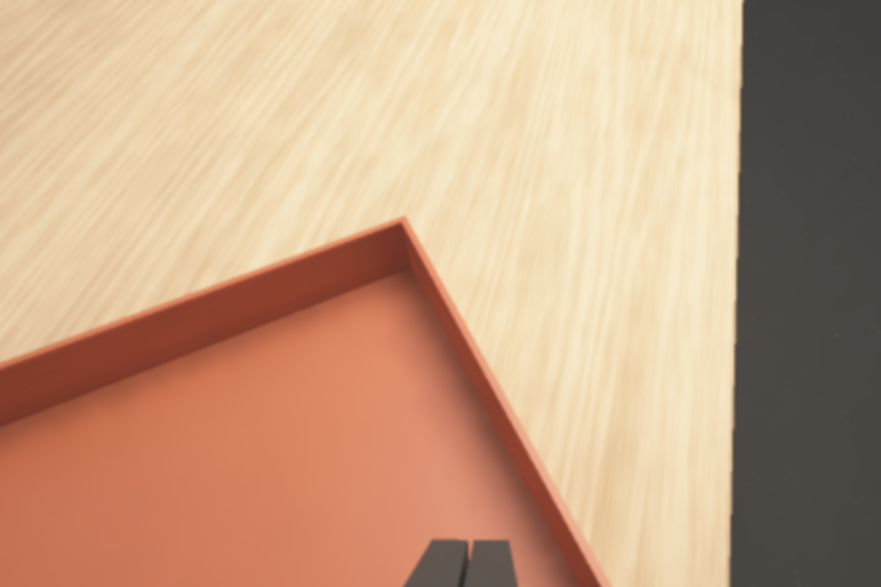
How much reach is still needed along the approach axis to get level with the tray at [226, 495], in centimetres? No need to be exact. 21cm
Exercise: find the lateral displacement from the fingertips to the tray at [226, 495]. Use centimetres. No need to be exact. left by 14cm
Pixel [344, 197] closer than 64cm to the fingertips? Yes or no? yes
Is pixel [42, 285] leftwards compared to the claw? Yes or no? yes
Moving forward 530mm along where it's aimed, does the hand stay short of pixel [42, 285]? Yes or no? no
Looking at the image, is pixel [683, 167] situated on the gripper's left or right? right
